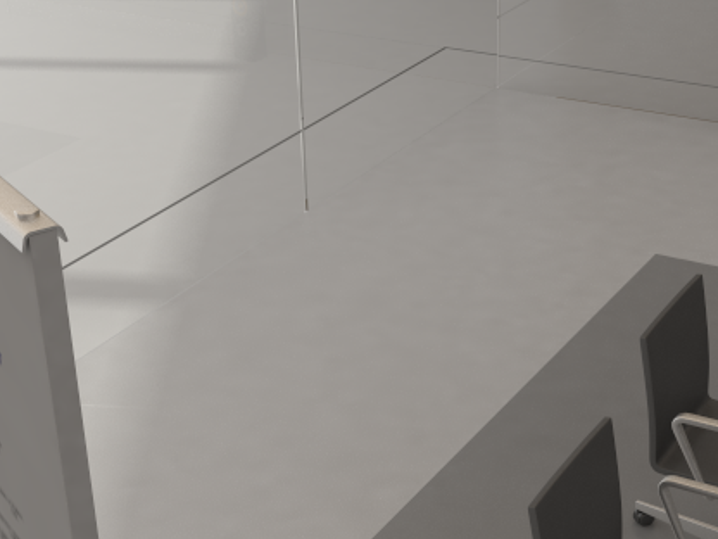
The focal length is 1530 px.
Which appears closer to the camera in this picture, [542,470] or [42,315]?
[42,315]

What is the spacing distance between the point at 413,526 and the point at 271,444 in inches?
26.2

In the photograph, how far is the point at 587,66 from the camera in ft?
25.7

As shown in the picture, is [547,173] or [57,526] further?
[547,173]

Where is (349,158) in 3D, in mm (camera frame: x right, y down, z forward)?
(-43, -503, 6978)

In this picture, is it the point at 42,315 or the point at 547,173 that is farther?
the point at 547,173

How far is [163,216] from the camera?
5844mm

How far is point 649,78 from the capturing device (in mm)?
7687

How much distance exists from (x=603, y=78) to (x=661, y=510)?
3798 millimetres

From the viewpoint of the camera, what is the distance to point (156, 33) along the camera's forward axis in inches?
220

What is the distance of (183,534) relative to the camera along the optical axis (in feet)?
14.9

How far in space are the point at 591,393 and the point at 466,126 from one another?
8.80ft

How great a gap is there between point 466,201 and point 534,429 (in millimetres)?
1953

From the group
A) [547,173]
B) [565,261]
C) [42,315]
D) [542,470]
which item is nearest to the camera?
[42,315]

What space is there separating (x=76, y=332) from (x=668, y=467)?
239 cm

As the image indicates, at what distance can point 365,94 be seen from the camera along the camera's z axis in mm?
6986

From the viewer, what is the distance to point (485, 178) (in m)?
7.03

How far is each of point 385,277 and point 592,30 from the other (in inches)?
90.6

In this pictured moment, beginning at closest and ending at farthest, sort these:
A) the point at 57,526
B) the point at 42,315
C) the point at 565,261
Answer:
the point at 42,315
the point at 57,526
the point at 565,261

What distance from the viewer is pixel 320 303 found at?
593 centimetres

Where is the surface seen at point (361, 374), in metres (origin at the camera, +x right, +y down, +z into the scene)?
(0.01, 0.37, 5.41)

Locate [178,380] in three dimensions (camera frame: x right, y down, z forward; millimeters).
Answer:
(-639, 395, 5405)

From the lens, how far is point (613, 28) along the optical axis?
7.69 meters
